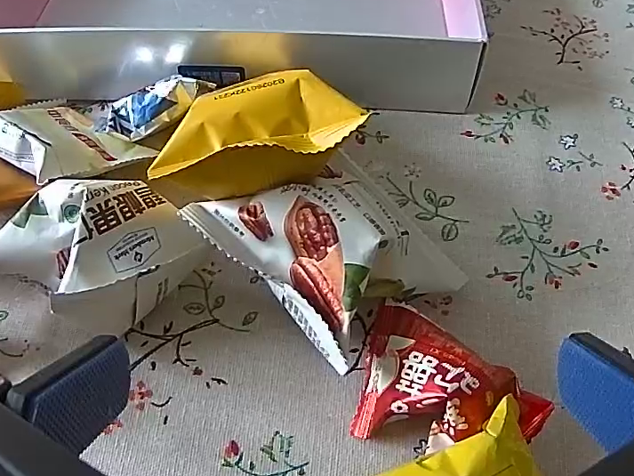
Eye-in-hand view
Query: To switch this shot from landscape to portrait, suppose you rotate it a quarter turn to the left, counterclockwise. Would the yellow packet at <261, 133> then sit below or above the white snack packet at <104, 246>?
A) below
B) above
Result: B)
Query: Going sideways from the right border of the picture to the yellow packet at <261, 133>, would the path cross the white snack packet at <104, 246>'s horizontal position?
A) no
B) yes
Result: A)
